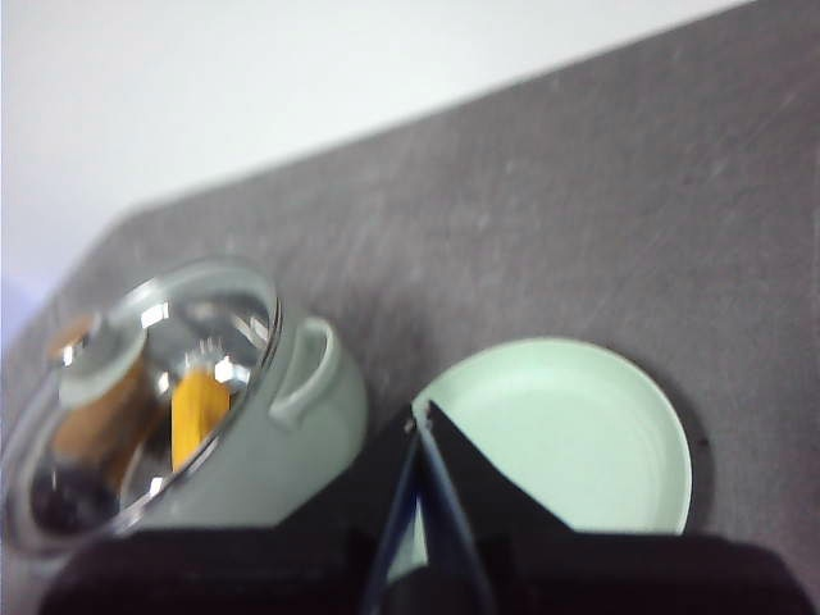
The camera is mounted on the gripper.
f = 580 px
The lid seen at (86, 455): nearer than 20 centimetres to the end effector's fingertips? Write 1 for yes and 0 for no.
0

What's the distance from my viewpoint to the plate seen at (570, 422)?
The camera is 38.5 centimetres from the plate.

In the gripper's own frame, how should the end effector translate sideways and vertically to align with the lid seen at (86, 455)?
It's 25.8 centimetres left and 19.9 centimetres down.

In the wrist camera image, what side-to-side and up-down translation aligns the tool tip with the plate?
Go 10.1 centimetres right and 13.9 centimetres down.

